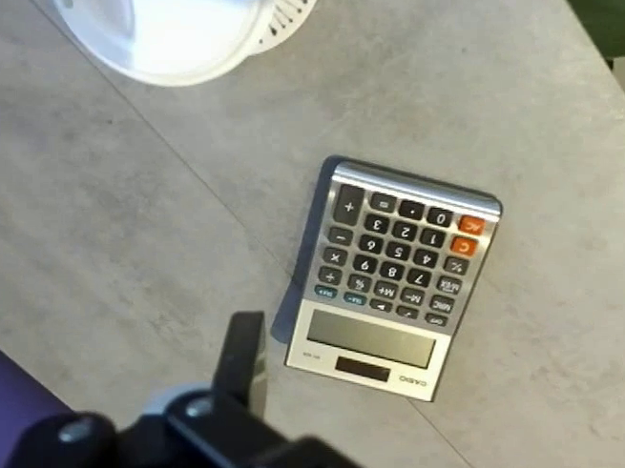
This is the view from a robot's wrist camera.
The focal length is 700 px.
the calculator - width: 3.8 inches
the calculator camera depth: 15.9 inches
